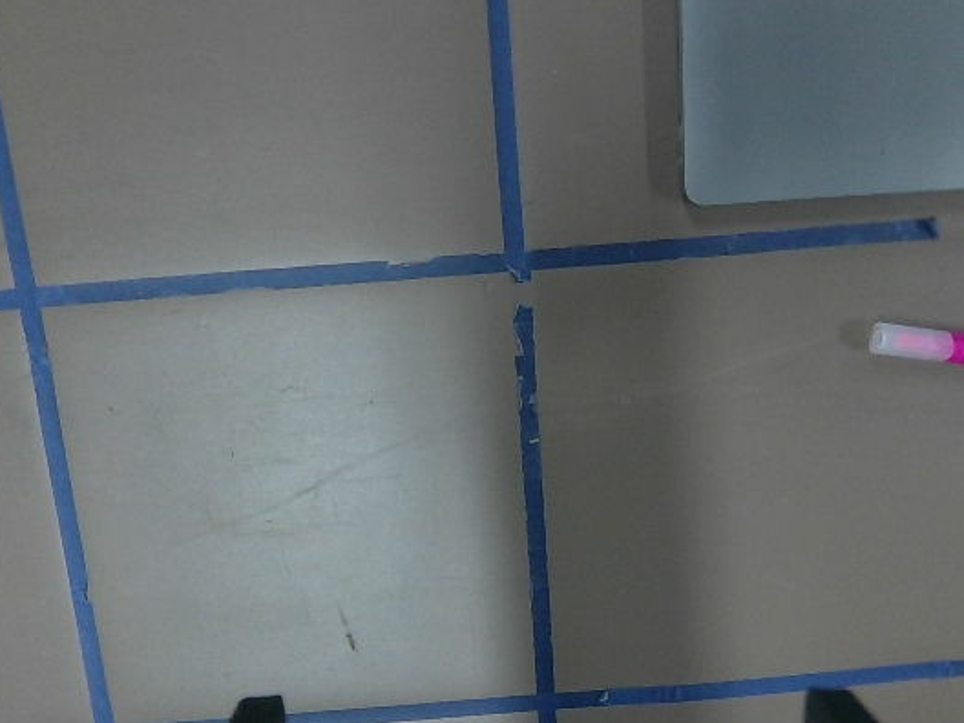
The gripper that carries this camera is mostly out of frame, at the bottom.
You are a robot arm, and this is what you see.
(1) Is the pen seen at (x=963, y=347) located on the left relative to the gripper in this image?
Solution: No.
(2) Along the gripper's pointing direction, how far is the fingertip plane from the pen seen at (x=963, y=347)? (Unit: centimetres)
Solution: It's 26.6 centimetres.
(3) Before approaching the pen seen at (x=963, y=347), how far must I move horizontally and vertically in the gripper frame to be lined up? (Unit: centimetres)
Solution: The gripper should go 22.6 centimetres right and 5.7 centimetres up.
